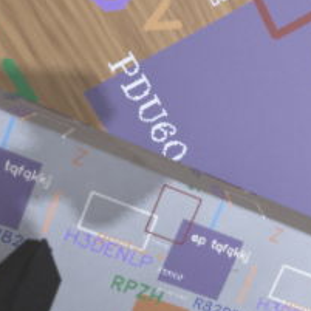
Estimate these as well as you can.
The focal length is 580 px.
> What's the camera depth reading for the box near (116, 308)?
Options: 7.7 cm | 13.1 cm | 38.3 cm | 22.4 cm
22.4 cm
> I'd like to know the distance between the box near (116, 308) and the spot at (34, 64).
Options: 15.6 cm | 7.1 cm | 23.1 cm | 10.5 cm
10.5 cm
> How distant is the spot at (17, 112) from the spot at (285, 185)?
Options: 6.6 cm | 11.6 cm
11.6 cm
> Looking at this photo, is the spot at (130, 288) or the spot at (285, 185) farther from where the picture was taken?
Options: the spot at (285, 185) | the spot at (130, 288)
the spot at (285, 185)
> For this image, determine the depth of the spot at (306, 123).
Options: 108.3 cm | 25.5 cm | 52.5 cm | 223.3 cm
25.5 cm
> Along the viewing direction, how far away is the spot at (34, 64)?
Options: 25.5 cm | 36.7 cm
25.5 cm
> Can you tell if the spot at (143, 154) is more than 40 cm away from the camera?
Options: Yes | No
No
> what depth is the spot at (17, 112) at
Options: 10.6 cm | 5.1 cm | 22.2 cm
22.2 cm
